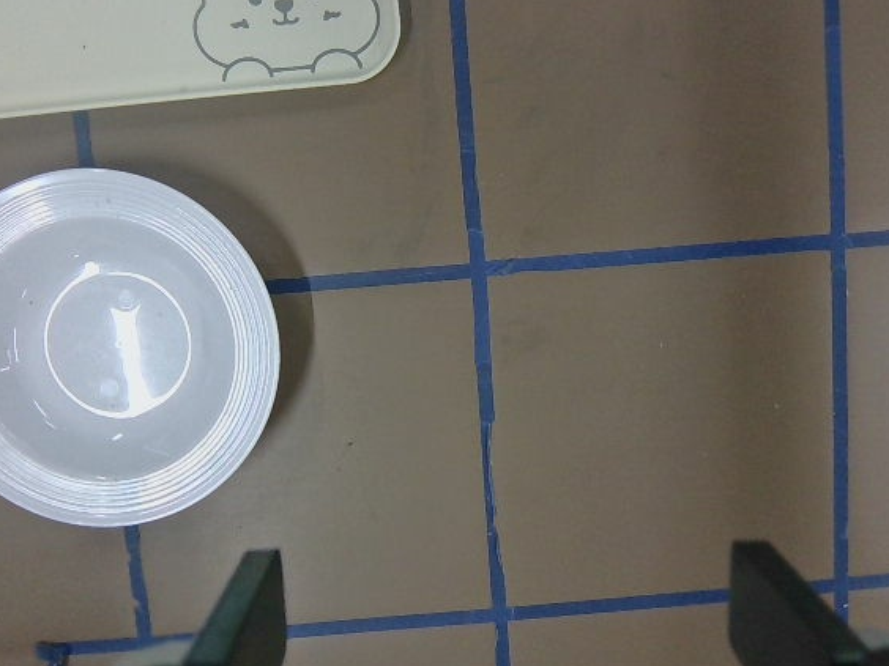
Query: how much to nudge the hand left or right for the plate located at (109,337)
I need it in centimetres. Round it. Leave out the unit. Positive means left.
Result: 23
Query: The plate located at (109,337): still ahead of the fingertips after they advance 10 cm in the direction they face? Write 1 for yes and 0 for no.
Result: 1
